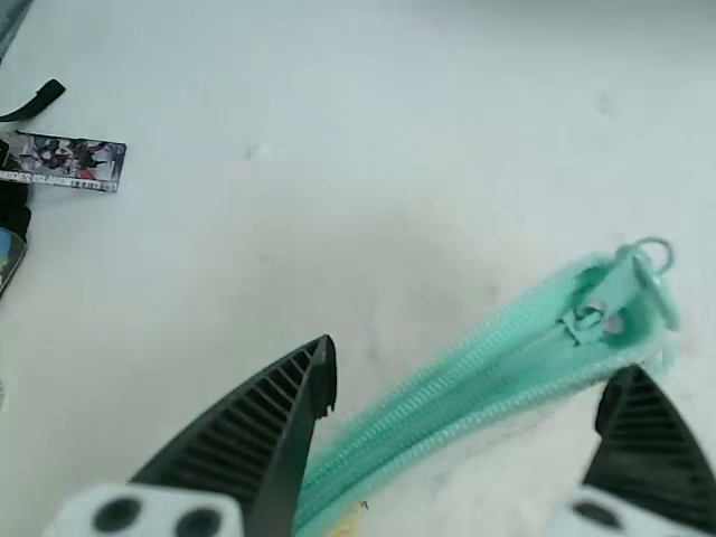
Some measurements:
What's the distance to the printed card located at x=62, y=162 from the camera position?
Around 18.2 in
Give the depth of the point at x=115, y=258 relative to the camera.
Around 17.0 in
Give me the depth of the point at x=10, y=342.
Around 16.8 in
Tell me whether the point at x=90, y=64 is closer to the camera than the point at x=565, y=19.
Nope
is the point at x=46, y=40 more distant from the lens than the point at x=133, y=393
Yep
How much distance separates the camera from the point at x=67, y=338?
Around 16.3 in
